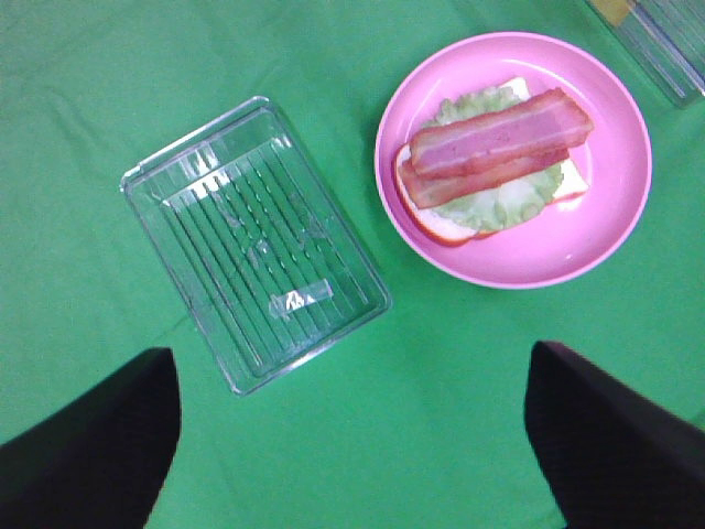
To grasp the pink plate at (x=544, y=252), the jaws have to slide right.
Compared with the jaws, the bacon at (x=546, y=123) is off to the right.
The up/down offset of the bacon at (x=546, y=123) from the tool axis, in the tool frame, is 0.8 cm up.
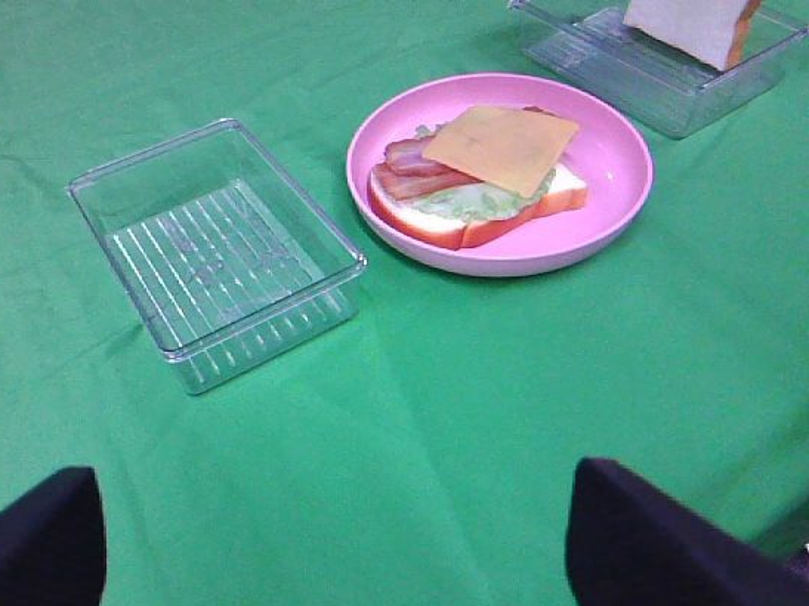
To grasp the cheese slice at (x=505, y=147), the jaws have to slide right.
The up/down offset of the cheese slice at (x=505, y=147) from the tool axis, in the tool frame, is 0.5 cm up.
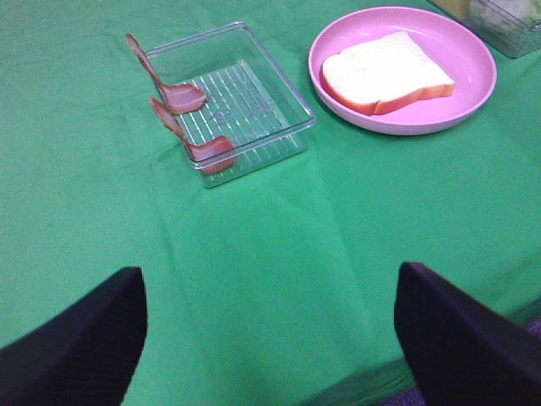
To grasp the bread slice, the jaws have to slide right.
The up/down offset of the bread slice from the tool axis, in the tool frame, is 1.9 cm up.
